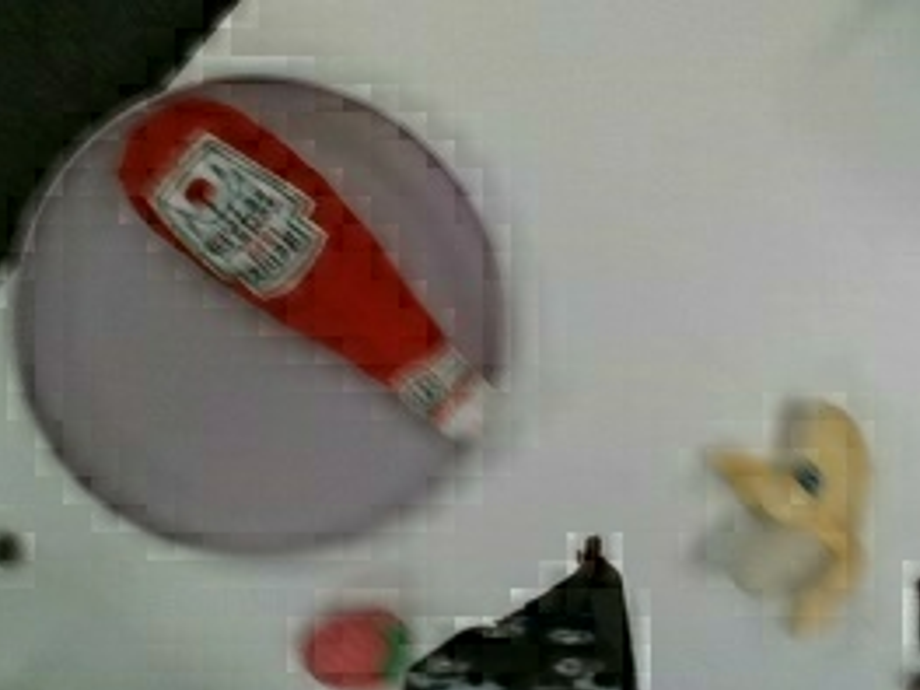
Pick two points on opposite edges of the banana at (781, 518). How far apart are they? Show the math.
Physical size ≈ 10.9 cm
Edges: (777, 606), (787, 403)
Size in pixels = sqrt((787 - 777)^2 + (606 - 403)^2) = 203 px
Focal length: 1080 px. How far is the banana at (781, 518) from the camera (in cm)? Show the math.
Distance = focal length * physical size / size in pixels = 1080 * 10.9 / 203 = 58.0 cm
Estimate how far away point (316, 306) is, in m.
0.537
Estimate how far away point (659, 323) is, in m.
0.583
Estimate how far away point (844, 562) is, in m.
0.579
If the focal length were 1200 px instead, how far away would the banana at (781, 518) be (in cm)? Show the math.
Distance = focal length * physical size / size in pixels = 1200 * 10.9 / 203 = 64.4 cm
